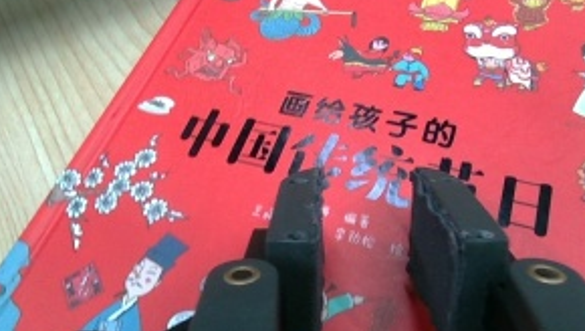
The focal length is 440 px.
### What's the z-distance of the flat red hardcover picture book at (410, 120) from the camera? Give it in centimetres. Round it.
13

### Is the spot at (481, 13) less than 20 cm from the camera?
yes

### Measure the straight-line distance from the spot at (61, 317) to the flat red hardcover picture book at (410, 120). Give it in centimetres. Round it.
11

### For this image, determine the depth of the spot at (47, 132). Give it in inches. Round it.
7

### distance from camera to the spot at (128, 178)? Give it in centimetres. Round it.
14

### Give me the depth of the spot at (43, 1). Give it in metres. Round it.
0.22

